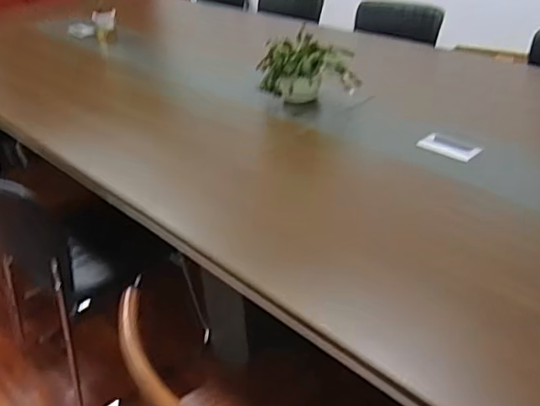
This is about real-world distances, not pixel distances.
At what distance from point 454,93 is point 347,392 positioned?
142.6 centimetres

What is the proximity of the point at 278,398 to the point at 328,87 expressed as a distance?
87.4 centimetres

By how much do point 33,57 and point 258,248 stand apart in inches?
54.66

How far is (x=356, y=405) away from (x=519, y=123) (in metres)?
1.366

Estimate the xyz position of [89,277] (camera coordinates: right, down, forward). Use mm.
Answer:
(-468, 192, 1430)

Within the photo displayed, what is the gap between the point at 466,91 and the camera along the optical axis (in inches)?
86.33

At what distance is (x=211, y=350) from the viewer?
5.523 ft

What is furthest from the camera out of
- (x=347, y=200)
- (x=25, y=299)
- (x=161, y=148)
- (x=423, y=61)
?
(x=161, y=148)

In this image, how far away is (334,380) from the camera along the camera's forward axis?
1.236 meters

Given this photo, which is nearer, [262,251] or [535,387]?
[535,387]

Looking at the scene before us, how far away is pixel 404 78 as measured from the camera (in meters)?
2.317

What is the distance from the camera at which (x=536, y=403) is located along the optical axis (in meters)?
1.250

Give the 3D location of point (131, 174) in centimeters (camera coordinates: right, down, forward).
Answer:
(-60.3, -12.2, 239.6)

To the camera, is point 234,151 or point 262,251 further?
point 234,151

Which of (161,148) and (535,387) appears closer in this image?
(535,387)

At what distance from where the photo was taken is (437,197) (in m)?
1.413

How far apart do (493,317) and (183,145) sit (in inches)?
66.28

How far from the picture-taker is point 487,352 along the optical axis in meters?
1.325

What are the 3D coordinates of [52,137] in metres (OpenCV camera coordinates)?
(-0.885, -0.264, 2.245)

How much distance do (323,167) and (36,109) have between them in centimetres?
135.5

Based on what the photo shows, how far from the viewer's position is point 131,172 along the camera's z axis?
2.406 m

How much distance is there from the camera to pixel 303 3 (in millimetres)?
2636

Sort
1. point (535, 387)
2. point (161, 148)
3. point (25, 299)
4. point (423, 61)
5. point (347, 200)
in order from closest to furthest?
point (535, 387) → point (347, 200) → point (25, 299) → point (423, 61) → point (161, 148)
